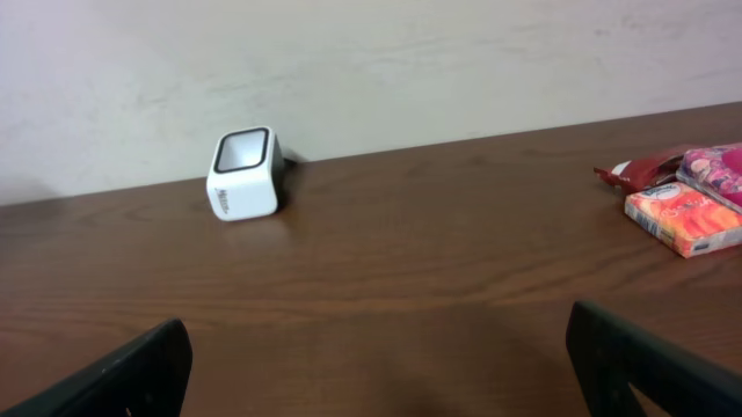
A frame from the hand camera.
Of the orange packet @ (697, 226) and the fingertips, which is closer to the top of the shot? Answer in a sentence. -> The orange packet @ (697, 226) is nearer the top of the shot than the fingertips.
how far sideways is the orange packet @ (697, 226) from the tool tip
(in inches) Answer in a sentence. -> Measured left/right from the fingertips, the orange packet @ (697, 226) sits 10.8 inches right.
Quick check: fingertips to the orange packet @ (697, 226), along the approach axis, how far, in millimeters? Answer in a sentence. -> Moving straight along its axis, the tool tip reaches the level of the orange packet @ (697, 226) after 207 millimeters.
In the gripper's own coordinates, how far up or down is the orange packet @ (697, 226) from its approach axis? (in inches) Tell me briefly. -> You'd move 2.9 inches down.
